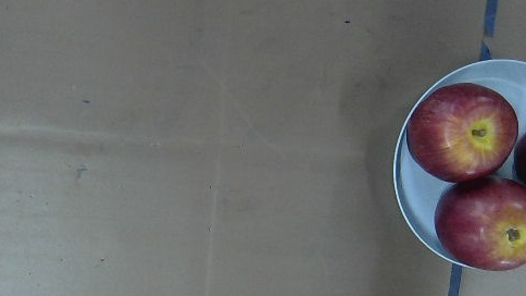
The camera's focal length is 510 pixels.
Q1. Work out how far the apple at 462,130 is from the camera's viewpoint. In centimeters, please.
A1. It's 38.7 cm away.

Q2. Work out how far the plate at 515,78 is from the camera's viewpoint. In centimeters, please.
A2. It's 44.6 cm away.

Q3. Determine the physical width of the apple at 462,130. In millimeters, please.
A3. roughly 78 mm

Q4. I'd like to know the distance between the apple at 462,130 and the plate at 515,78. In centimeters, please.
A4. 11.3 cm

